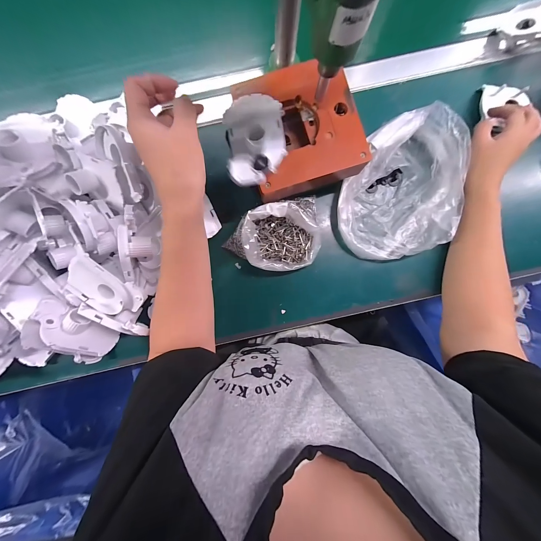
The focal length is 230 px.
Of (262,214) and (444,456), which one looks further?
(262,214)

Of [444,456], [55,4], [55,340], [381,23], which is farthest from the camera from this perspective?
[55,4]

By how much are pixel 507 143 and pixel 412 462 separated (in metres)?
0.41

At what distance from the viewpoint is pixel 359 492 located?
0.17m

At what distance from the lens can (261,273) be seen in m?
0.37

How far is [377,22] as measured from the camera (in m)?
0.79

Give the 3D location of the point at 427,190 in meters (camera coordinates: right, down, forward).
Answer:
(0.240, -0.123, 0.353)

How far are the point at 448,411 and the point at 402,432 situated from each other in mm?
47

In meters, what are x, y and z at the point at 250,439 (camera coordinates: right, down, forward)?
(-0.017, 0.145, 0.198)

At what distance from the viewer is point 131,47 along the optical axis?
1.35 m

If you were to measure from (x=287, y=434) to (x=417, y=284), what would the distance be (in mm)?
299

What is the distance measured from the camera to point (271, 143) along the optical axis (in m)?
0.28

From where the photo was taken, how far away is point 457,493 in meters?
0.16

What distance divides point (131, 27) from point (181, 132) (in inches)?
71.11

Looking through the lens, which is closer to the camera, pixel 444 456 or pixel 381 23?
pixel 444 456

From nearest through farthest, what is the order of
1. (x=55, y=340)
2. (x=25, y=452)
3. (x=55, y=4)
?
(x=55, y=340) < (x=25, y=452) < (x=55, y=4)

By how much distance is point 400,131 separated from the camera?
1.076 feet

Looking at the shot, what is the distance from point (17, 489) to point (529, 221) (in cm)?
118.4

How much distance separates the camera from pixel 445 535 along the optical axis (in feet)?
0.47

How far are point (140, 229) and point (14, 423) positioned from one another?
0.60m

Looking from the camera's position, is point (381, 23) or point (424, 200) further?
point (381, 23)

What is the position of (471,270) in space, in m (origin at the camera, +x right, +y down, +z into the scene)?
(0.286, 0.000, 0.328)

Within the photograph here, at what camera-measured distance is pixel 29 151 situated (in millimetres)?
282
